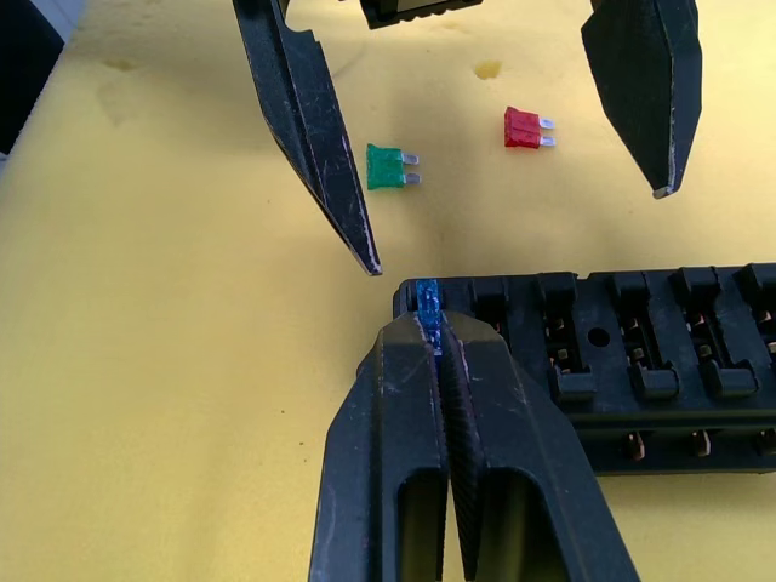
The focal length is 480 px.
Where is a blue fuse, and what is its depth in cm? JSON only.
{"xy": [427, 300], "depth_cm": 10.7}
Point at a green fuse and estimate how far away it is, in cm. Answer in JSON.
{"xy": [391, 167], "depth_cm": 17.4}
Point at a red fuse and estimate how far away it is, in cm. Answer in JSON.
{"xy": [528, 127], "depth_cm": 18.2}
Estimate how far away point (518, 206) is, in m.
0.171
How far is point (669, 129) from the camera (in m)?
0.111
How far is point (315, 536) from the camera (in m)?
0.054
